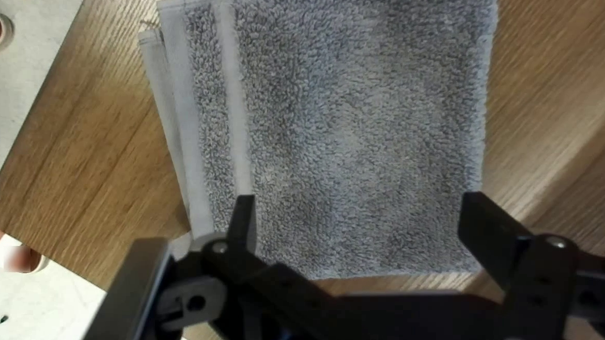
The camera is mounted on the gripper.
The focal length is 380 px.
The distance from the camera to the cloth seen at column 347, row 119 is 20.7 cm.
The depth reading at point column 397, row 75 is 19.8 cm.
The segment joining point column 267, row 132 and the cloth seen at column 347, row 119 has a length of 4.5 cm.
